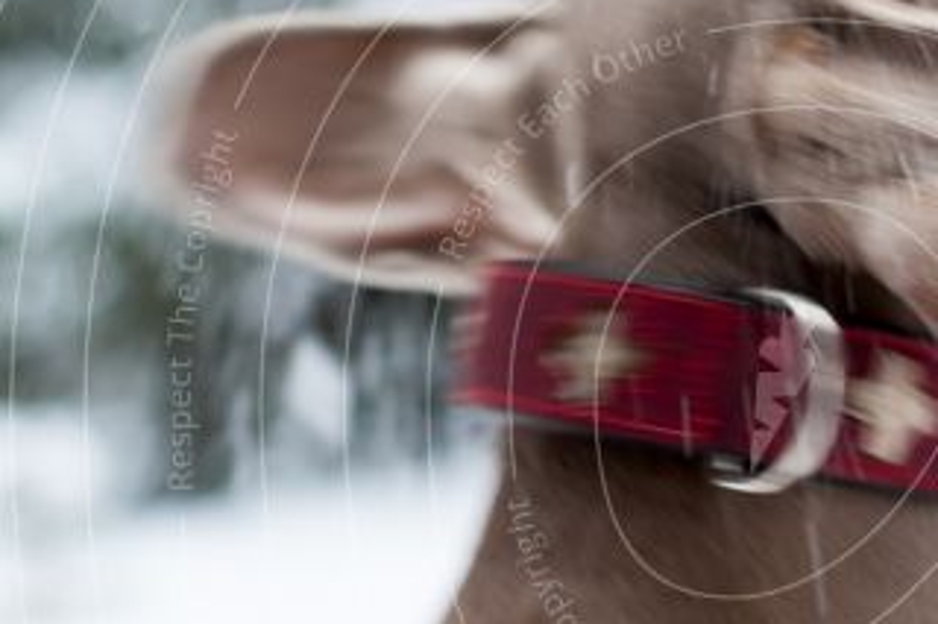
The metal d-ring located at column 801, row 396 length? 44 mm
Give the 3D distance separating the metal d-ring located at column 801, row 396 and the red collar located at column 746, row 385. 13 mm
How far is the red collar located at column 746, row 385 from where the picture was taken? 828 mm
